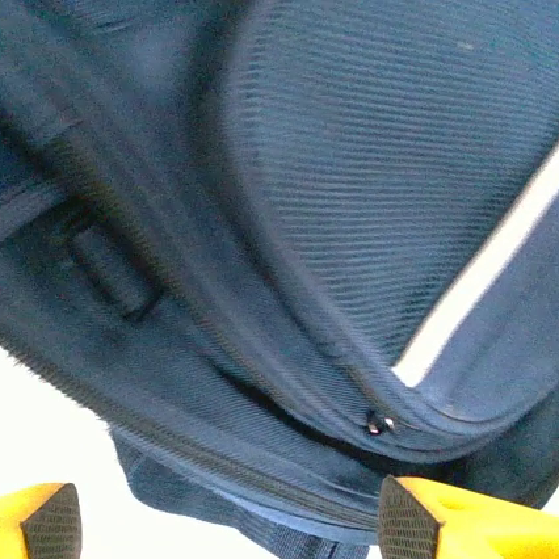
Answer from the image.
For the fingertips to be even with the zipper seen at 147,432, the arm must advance 0.040 m.
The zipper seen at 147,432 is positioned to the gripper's left.
